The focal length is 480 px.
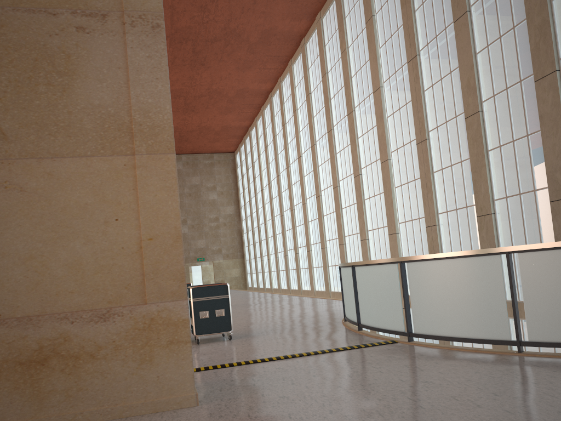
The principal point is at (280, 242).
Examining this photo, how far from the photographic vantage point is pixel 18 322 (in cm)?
620

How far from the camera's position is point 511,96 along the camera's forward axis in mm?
15104

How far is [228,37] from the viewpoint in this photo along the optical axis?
31.9m

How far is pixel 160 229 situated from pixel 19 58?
9.58 feet

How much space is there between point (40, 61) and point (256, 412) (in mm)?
5455

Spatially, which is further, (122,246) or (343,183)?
(343,183)

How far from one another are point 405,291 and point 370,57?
56.2 ft

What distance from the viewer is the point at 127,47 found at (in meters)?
6.81

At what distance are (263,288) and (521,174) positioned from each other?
3900cm

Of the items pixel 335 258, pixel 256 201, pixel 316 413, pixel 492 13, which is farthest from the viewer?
pixel 256 201

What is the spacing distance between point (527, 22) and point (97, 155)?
43.5ft

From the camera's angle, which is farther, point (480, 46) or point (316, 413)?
point (480, 46)

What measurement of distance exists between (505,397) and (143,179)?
539cm

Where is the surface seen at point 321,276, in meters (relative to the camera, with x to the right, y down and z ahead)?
(2.88, 2.38, 33.73)

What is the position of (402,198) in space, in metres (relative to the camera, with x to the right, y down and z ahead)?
(5.57, -1.99, 22.15)

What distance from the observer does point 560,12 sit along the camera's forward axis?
13.1 m

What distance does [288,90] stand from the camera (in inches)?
1488

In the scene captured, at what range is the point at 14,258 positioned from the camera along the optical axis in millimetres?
6271

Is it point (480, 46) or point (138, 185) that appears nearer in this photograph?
point (138, 185)

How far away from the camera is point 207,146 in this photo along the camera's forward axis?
5820cm

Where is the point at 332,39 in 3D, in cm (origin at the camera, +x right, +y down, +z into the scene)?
(308, -1190, 2849)

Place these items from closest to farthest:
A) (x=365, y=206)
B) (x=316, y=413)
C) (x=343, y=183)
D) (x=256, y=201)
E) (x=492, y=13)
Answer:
1. (x=316, y=413)
2. (x=492, y=13)
3. (x=365, y=206)
4. (x=343, y=183)
5. (x=256, y=201)

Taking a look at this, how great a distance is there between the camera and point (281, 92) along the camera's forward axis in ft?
129
